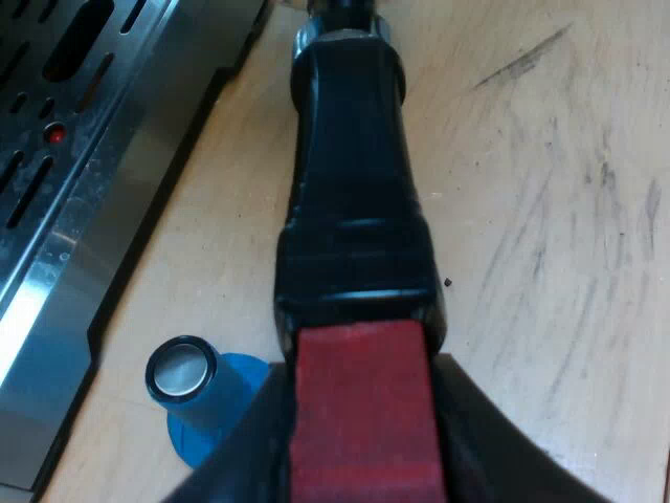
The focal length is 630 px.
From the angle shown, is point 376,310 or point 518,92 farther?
point 518,92

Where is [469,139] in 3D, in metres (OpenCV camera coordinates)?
(0.064, -0.065, 0.325)

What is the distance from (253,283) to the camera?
302mm

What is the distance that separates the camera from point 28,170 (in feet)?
0.90

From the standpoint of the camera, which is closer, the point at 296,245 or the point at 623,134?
the point at 296,245

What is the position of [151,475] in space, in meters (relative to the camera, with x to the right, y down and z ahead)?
(-0.080, 0.086, 0.267)

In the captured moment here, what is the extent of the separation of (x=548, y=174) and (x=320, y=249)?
0.766 feet

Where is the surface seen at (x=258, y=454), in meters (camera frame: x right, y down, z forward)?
(-0.011, 0.025, 0.084)

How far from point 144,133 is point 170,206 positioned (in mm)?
48

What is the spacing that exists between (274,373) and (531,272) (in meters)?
0.20

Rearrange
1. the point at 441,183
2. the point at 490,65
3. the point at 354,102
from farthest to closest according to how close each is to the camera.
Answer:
the point at 490,65
the point at 441,183
the point at 354,102

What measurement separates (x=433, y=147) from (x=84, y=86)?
0.556 ft

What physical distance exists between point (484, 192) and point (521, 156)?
0.03m

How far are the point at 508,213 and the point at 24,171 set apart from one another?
0.713 ft

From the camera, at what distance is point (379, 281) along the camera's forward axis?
0.10m

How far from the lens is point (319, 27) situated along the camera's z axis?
152 mm

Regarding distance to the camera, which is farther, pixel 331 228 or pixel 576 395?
pixel 576 395

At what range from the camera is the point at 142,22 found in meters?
0.31

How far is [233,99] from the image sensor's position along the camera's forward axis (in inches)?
13.99

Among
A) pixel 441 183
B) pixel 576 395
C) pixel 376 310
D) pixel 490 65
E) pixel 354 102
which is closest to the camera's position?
pixel 376 310

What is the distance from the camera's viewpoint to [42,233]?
260 mm

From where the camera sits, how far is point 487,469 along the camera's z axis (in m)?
0.08

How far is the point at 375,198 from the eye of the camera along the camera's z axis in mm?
114
